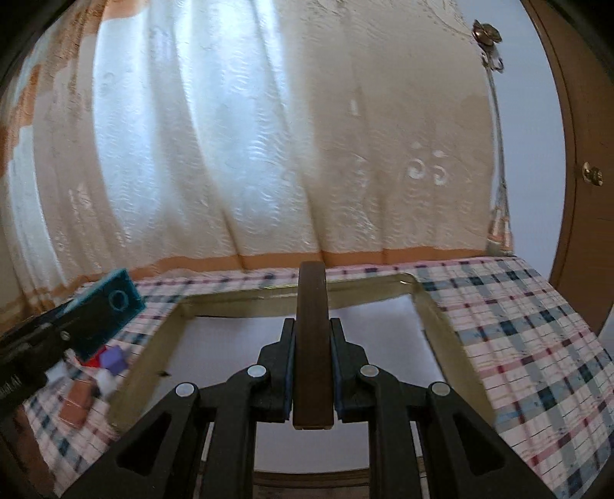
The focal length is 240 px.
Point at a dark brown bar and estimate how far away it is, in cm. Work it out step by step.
Pixel: (312, 328)
Edge pixels: (296, 345), (330, 345)
Size in pixels = 330 − 296 = 34 px
Physical size ≈ 1.5 cm
Depth = focal length × physical size ÷ size in pixels = 240 × 1.5 ÷ 34 = 10.6 cm
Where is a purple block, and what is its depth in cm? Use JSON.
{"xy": [118, 366], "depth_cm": 20.8}
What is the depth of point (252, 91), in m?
0.26
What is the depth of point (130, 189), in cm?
36.7
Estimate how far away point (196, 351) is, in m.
0.24
